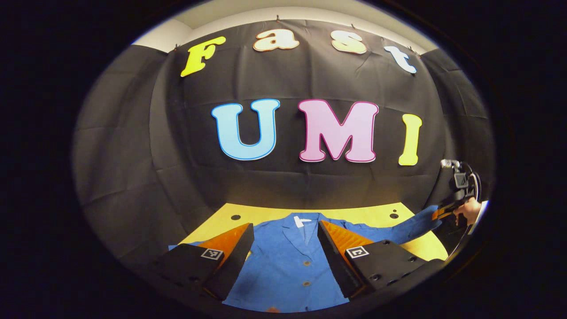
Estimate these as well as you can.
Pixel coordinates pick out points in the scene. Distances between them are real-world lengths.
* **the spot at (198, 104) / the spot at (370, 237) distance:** 106.4 cm
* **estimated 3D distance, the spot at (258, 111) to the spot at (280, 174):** 35.4 cm
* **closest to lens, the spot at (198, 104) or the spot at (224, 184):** the spot at (198, 104)
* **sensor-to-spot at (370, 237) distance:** 39.7 cm
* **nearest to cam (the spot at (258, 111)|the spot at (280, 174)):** the spot at (258, 111)
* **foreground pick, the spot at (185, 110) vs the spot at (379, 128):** the spot at (379, 128)
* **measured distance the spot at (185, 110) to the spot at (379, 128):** 102.0 cm
